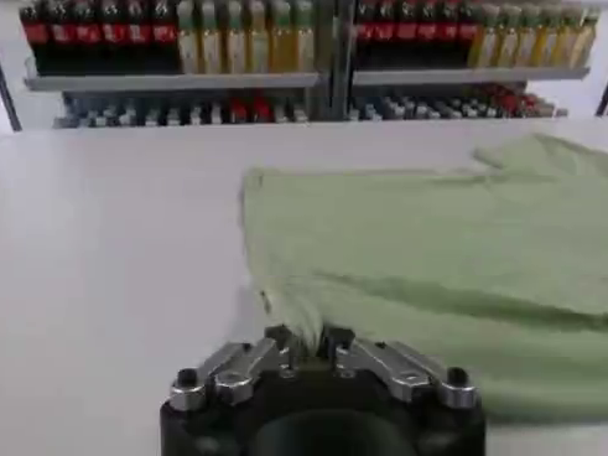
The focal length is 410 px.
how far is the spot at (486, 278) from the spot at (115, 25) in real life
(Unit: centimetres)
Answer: Roughly 124.4 centimetres.
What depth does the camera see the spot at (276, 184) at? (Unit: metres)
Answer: Roughly 0.485 metres.
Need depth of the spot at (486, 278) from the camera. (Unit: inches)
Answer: Roughly 13.6 inches.
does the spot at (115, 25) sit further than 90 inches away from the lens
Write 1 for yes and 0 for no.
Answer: 0
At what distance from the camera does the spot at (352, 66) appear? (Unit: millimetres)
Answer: Roughly 1251 millimetres.
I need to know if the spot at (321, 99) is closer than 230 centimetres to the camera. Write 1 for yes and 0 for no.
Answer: 1
